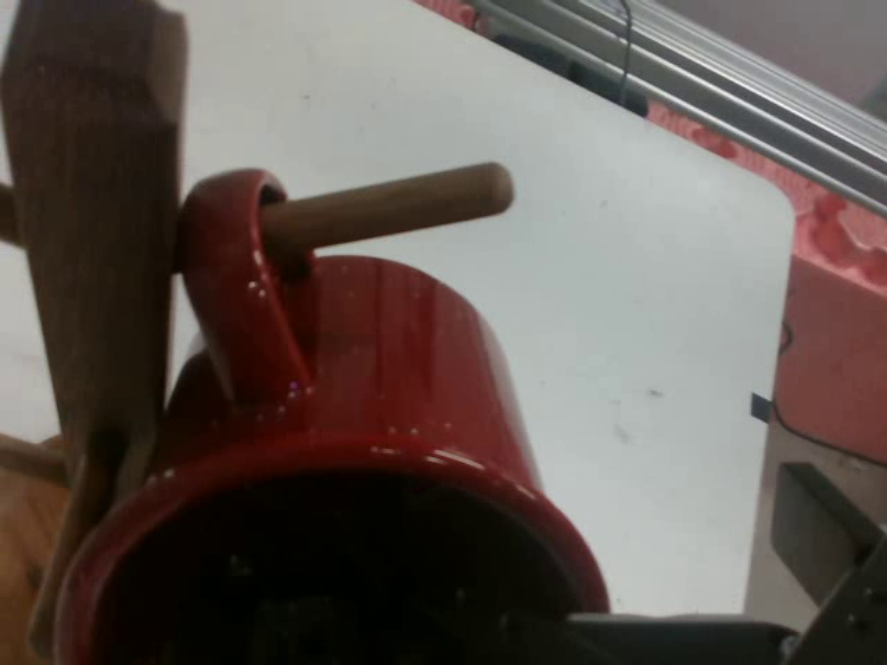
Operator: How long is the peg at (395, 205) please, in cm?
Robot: Best guess, 4.4 centimeters.
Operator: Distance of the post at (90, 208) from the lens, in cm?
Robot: Depth: 12.6 centimeters.
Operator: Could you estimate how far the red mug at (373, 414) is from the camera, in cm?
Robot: Its depth is about 14.1 centimeters.
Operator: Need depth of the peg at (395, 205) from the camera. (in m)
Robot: That's 0.137 meters.
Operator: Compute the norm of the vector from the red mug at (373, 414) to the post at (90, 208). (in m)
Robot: The distance is about 0.054 meters.
